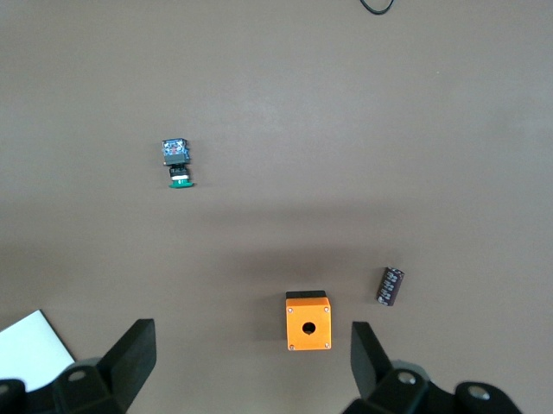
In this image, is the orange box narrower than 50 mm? no
